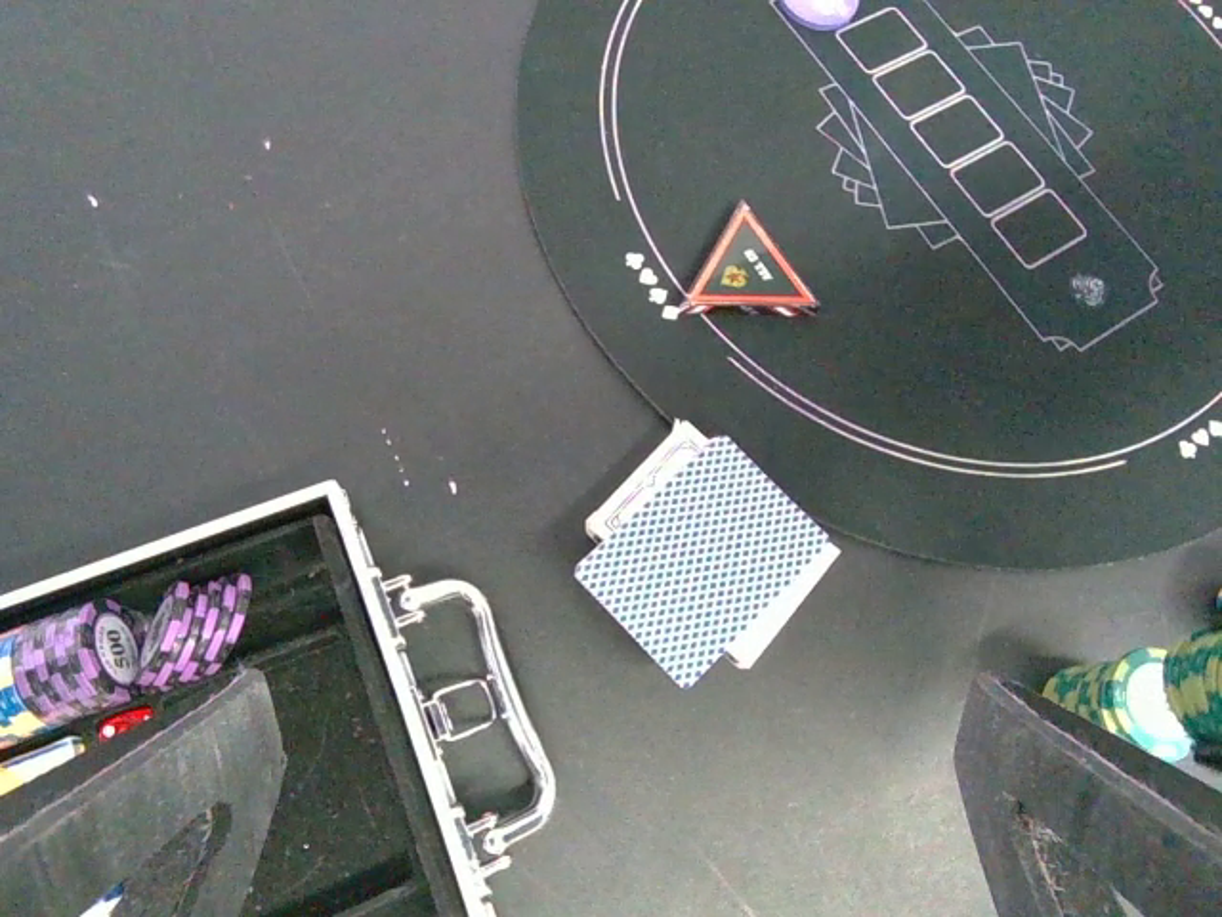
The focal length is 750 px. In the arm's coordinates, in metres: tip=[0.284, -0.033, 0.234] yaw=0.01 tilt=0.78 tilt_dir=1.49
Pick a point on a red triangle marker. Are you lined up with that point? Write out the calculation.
Red triangle marker: pixel (749, 276)
Where the gripper would land if lowered straight down: (574, 722)
Gap right in the picture ≈ 0.079 m
Gap up in the picture ≈ 0.205 m
Picture right, in the arm's axes = (cos(yaw), sin(yaw)) = (cos(0.01), sin(0.01)) = (1.000, 0.010)
Picture up, in the arm's axes = (-sin(yaw), cos(yaw)) = (-0.010, 1.000)
Move = gap right × picture right + gap up × picture up = 0.079 × (1.000, 0.010) + 0.205 × (-0.010, 1.000) = (0.077, 0.206) m
Target = tip + move = (0.284, -0.033) + (0.077, 0.206) = (0.361, 0.173) m
Distance to move = √(0.077² + 0.206²) = 0.220 m
Lined up (within 0.02 m)? 0.220 ≥ 0.02, so no
